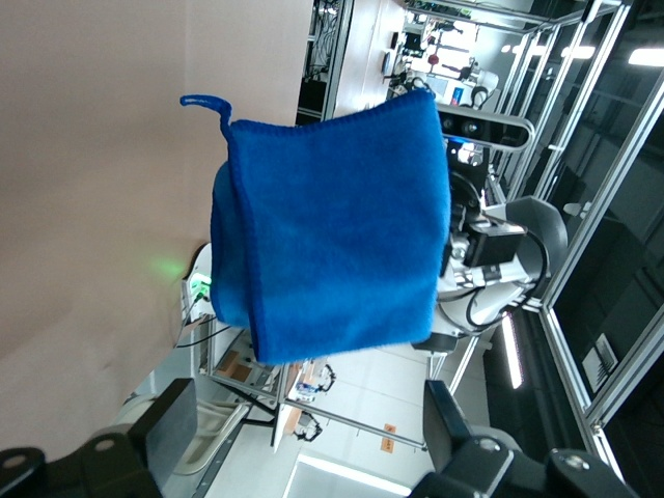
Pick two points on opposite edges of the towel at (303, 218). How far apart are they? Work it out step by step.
Physical size: about 14.5 cm
Opposite edges: (210, 233), (449, 196)
Apparent size = sqrt((449 - 210)^2 + (233 - 196)^2) = 242 px
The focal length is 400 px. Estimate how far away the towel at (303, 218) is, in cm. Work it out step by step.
Distance = focal length * physical size / apparent size = 400 * 14.5 / 242 = 24.0 cm
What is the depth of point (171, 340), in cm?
103.7
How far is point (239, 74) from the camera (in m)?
1.010
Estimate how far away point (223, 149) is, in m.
1.044
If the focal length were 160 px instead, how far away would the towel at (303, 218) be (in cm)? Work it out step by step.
Distance = focal length * physical size / apparent size = 160 * 14.5 / 242 = 9.6 cm
